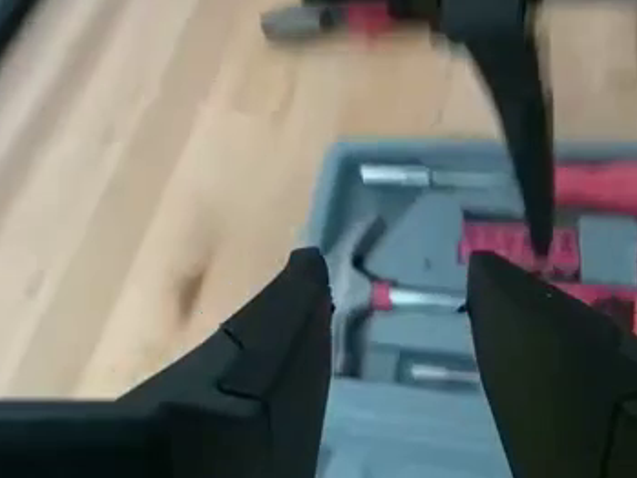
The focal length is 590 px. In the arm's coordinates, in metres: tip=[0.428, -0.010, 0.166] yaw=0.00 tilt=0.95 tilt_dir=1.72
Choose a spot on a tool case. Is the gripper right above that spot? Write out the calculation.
Tool case: at (411, 449)
Spot straight below the gripper: (457, 439)
Error right in the image ≈ -0.018 m
Error up in the image ≈ -0.003 m
Image right, in the arm's axes = (cos(yaw), sin(yaw)) = (cos(0.00), sin(0.00)) = (1.000, 0.000)
Image up, in the arm's axes = (-sin(yaw), cos(yaw)) = (0.000, 1.000)
Move = error right × image right + error up × image up = -0.018 × (1.000, 0.000) + (-0.003) × (0.000, 1.000) = (-0.018, -0.003) m
New position = tip + move = (0.428, -0.010) + (-0.018, -0.003) = (0.410, -0.013) m
Length of the move = √((-0.018)² + (-0.003)²) = 0.018 m
Lined up (within 0.02 m)? 0.018 < 0.02, so yes
